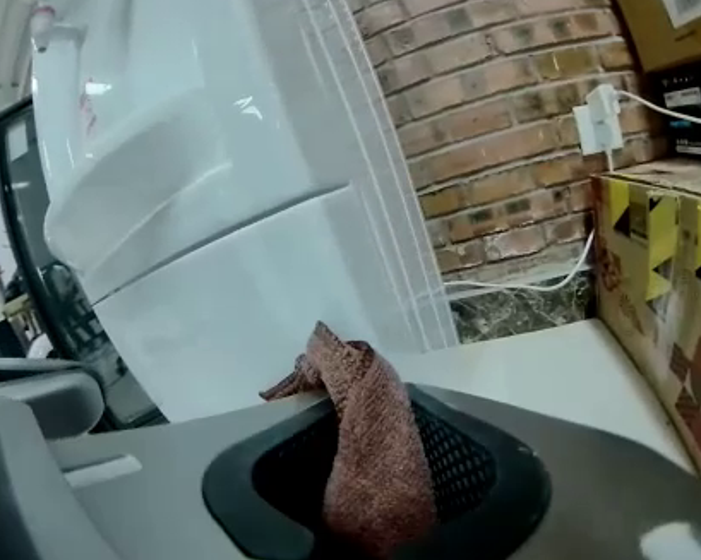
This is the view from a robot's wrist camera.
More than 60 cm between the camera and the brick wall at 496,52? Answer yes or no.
No
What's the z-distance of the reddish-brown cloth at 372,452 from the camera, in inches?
~2.7 in
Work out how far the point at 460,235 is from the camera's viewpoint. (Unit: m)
~0.464 m
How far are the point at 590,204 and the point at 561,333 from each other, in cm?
~26.3 cm
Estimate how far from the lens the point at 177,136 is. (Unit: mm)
~87 mm
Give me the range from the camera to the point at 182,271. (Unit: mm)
~120 mm
